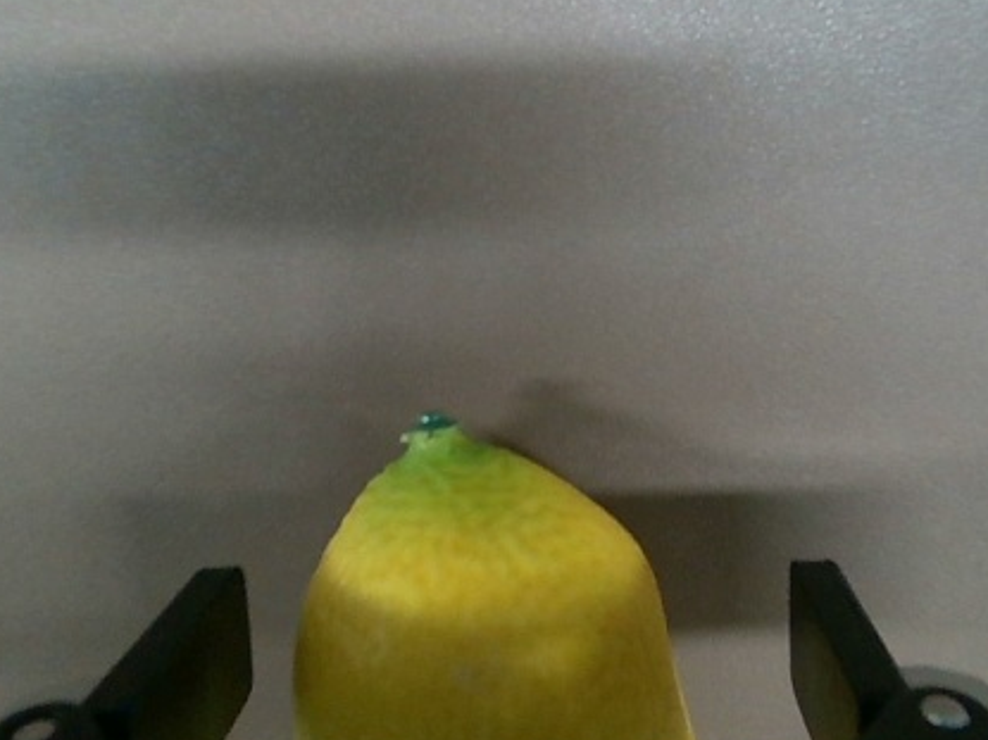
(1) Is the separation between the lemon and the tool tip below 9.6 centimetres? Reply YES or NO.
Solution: YES
